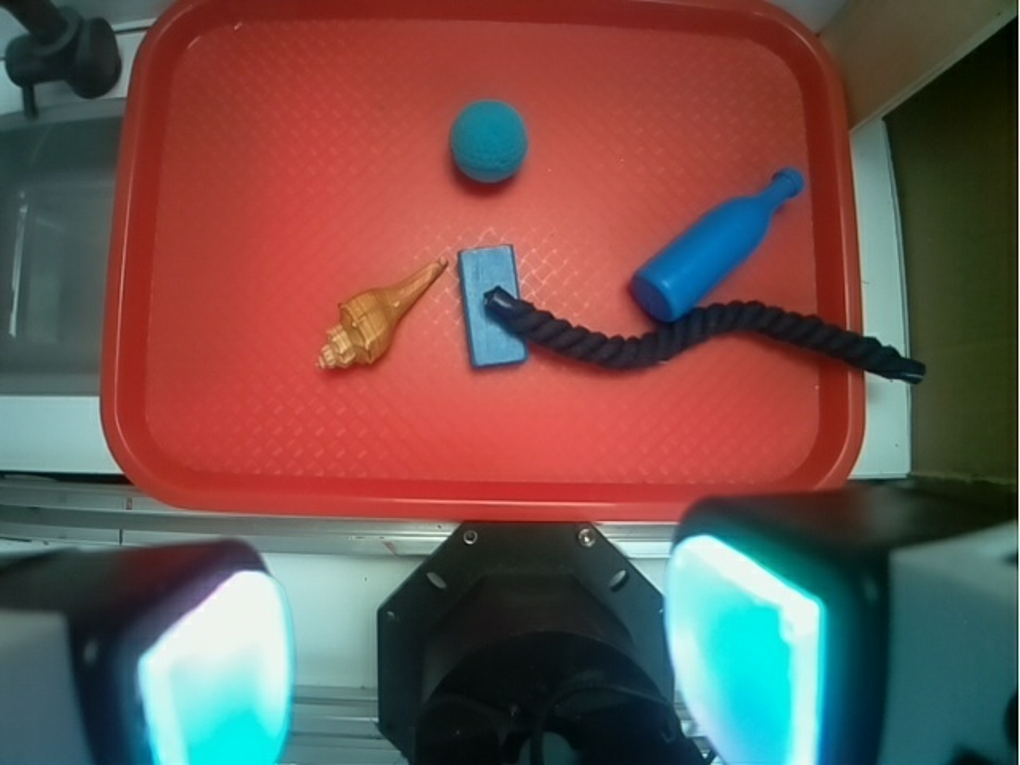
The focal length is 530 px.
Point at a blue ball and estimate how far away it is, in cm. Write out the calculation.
Pixel: (490, 141)
Edges: (490, 101), (490, 184)
Size in pixels = 184 - 101 = 83 px
True size ≈ 4.1 cm
Depth = focal length · true size / size in pixels = 530 · 4.1 / 83 = 26.2 cm
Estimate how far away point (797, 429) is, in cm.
29.0
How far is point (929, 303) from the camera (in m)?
0.289
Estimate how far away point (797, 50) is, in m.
0.295
